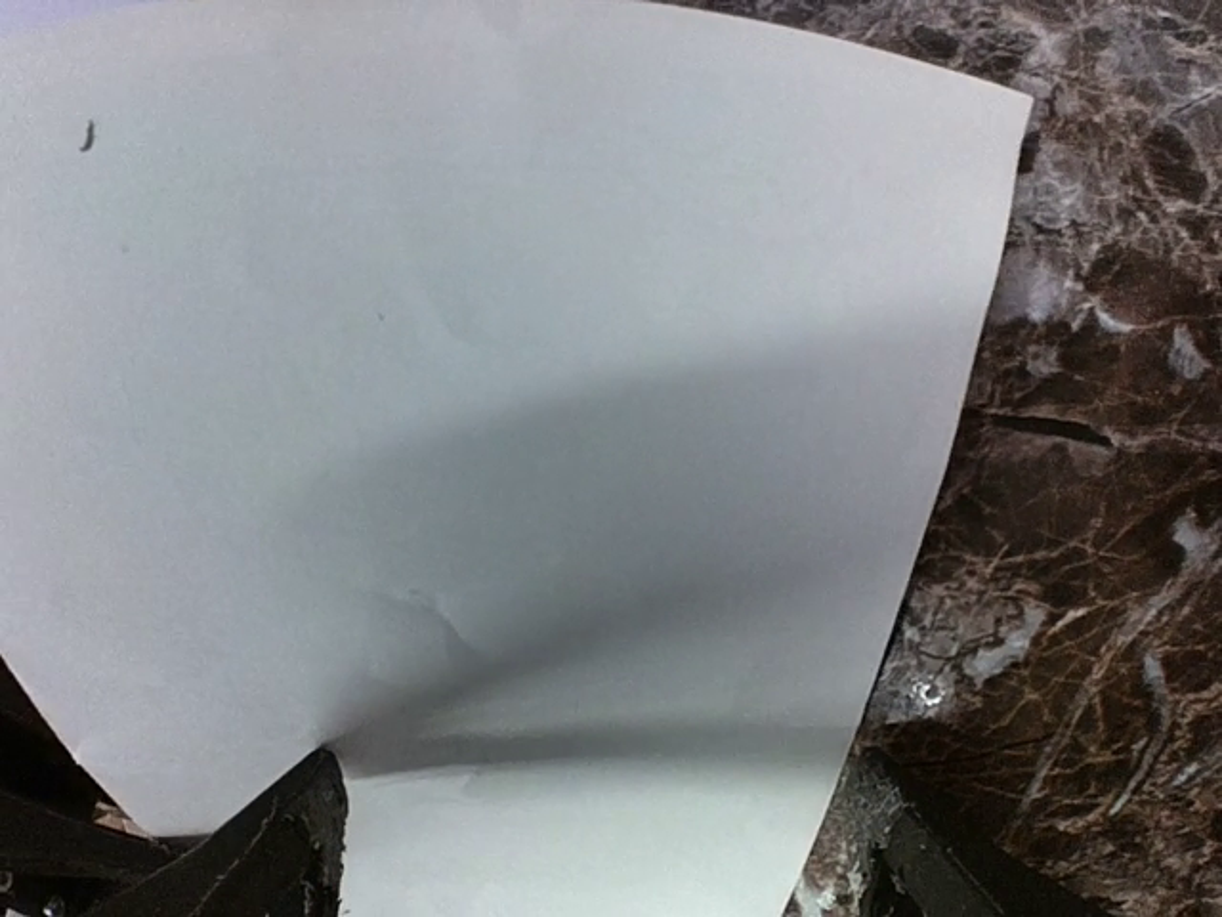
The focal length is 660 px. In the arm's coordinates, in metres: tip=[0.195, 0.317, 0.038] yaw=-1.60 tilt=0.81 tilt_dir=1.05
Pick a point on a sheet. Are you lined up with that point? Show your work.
Sheet: at (485, 363)
Going straight down, the gripper lands at: (666, 749)
Offset right in the picture ≈ -0.018 m
Offset up in the picture ≈ 0.066 m
Picture right, in the arm's axes = (cos(yaw), sin(yaw)) = (cos(-1.60), sin(-1.60)) = (-0.029, -1.000)
Picture up, in the arm's axes = (-sin(yaw), cos(yaw)) = (1.000, -0.029)
Move = offset right × picture right + offset up × picture up = -0.018 × (-0.029, -1.000) + 0.066 × (1.000, -0.029) = (0.067, 0.016) m
New position = tip + move = (0.195, 0.317) + (0.067, 0.016) = (0.262, 0.333) m
Distance to move = √(0.067² + 0.016²) = 0.069 m
Lined up (within 0.02 m)? 0.069 ≥ 0.02, so no
